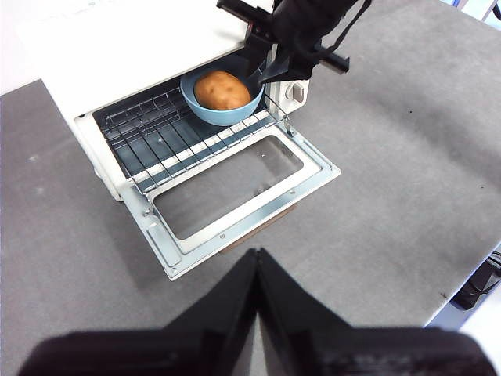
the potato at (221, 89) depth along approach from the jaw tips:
428 mm
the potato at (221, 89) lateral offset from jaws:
left by 51 mm
